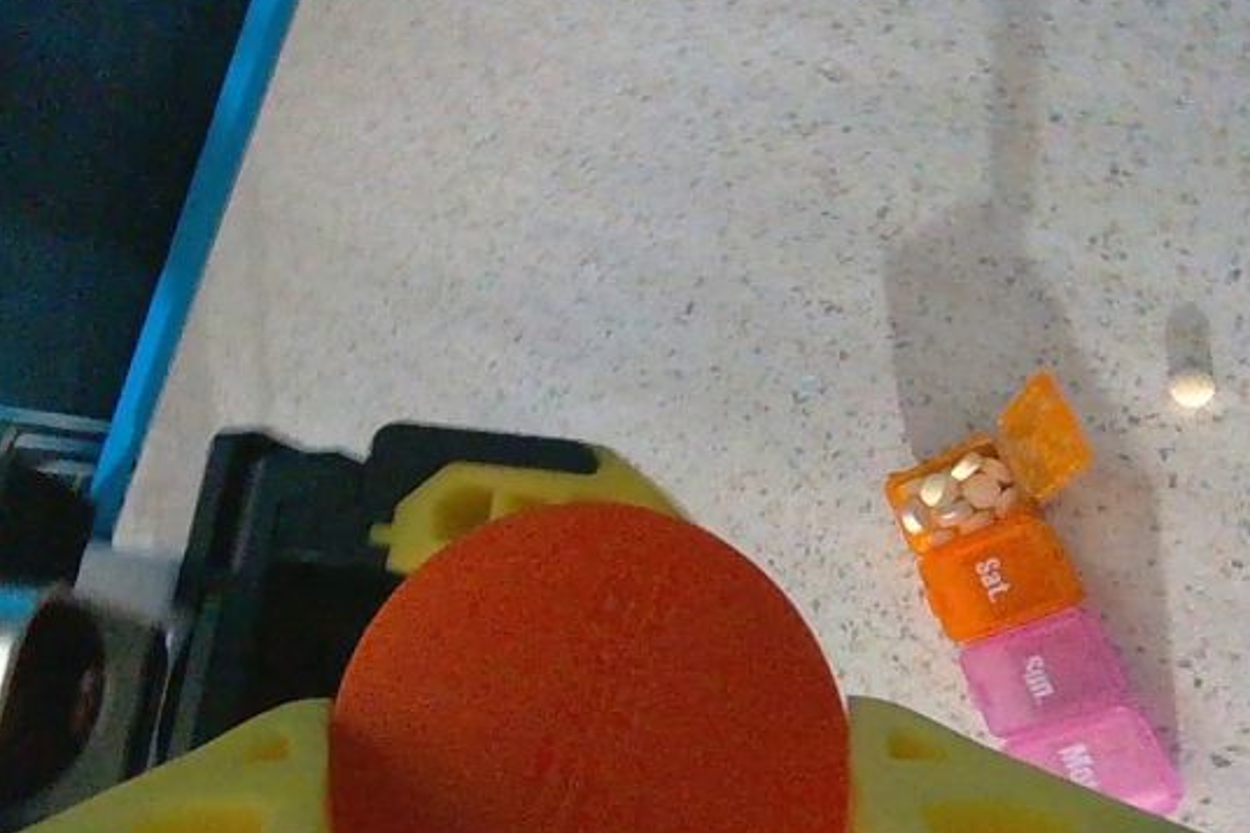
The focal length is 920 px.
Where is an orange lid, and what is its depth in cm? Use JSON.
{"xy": [591, 726], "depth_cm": 7.5}
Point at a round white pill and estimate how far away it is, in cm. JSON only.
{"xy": [1192, 388], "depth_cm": 26.6}
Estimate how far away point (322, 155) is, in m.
0.567
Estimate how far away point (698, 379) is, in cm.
37.4
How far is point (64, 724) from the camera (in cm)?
10.6
